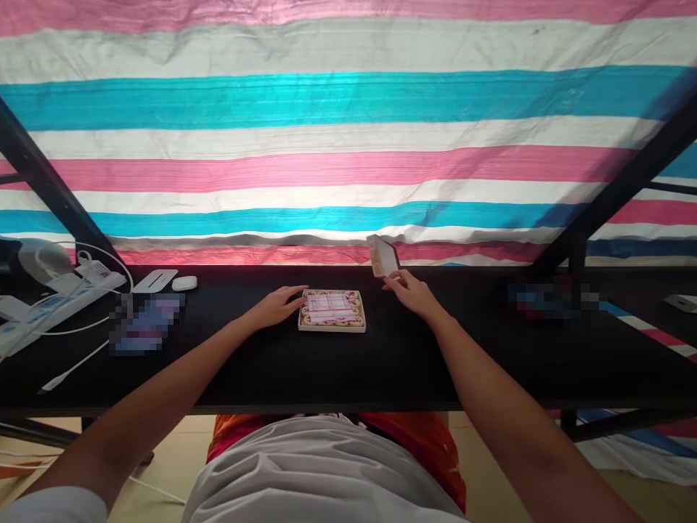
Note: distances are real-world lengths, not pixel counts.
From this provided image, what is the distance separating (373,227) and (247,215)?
0.28 metres

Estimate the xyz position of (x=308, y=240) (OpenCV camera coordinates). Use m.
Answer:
(-0.097, -0.067, 0.548)

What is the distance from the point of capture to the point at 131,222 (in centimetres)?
44.5

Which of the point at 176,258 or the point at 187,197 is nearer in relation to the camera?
the point at 187,197

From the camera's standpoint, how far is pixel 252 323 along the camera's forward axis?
347 mm

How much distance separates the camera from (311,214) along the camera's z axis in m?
0.49

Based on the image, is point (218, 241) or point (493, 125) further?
point (218, 241)

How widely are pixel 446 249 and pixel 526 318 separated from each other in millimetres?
243

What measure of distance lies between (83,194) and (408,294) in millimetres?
686

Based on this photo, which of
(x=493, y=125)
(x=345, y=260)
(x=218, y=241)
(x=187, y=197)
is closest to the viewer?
(x=187, y=197)

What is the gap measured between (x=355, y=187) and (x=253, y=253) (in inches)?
12.58

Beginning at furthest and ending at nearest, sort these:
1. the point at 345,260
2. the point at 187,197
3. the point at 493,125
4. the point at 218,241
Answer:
1. the point at 345,260
2. the point at 218,241
3. the point at 493,125
4. the point at 187,197

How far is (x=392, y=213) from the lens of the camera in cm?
52.9

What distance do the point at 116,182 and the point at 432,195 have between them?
62.5 centimetres

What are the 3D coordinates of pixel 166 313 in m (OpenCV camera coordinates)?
(-0.349, 0.134, 0.396)

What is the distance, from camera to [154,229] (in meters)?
0.47

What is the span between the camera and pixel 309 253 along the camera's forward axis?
0.58 m

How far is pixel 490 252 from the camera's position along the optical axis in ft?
2.24

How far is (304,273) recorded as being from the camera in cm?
68.4

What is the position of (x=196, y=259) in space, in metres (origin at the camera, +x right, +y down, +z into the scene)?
(-0.403, -0.008, 0.557)

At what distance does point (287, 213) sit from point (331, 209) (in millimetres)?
97

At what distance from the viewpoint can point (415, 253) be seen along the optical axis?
625 mm

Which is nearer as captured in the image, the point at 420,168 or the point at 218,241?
the point at 420,168
